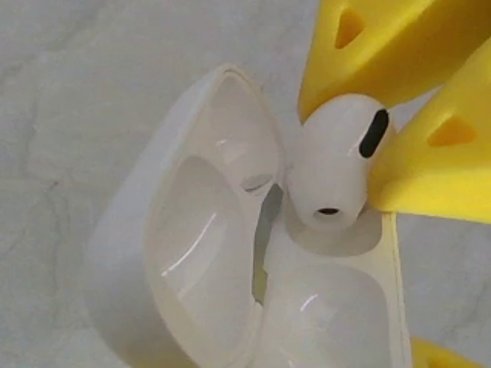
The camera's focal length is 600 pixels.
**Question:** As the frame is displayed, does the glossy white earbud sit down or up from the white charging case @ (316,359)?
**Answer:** up

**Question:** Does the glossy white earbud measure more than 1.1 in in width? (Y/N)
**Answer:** N

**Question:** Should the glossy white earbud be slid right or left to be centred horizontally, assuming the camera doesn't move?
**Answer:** left

